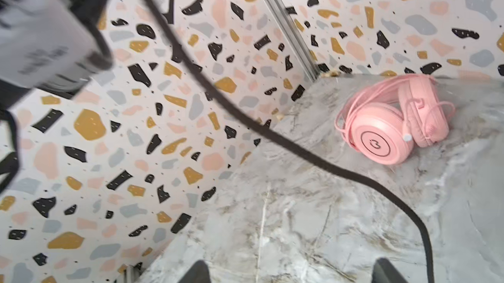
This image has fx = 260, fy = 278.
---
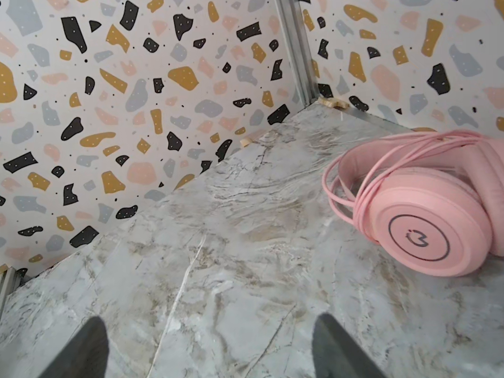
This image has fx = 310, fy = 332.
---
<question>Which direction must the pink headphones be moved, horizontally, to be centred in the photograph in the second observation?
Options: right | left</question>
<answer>left</answer>
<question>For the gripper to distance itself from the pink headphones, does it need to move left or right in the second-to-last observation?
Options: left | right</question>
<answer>left</answer>
